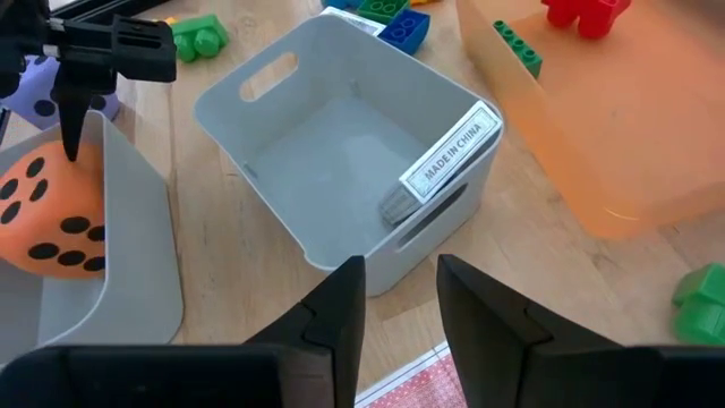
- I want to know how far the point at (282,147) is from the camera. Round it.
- About 13 inches.
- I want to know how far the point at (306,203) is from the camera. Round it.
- About 12 inches.
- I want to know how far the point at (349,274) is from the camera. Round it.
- About 3 inches.
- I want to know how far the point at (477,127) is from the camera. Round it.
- About 8 inches.
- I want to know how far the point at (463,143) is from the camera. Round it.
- About 8 inches.
